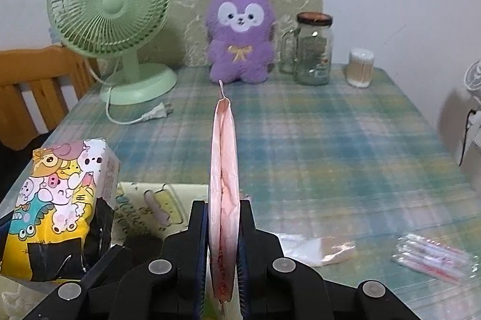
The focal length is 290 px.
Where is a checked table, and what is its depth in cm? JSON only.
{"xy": [339, 152], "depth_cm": 39.6}
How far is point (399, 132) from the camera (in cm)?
42.0
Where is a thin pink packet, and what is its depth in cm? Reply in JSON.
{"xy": [223, 171], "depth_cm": 10.4}
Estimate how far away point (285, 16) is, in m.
0.601
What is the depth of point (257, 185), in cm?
35.8
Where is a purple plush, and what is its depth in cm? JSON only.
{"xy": [240, 34], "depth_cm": 53.7}
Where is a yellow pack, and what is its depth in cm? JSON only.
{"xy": [59, 204], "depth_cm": 11.4}
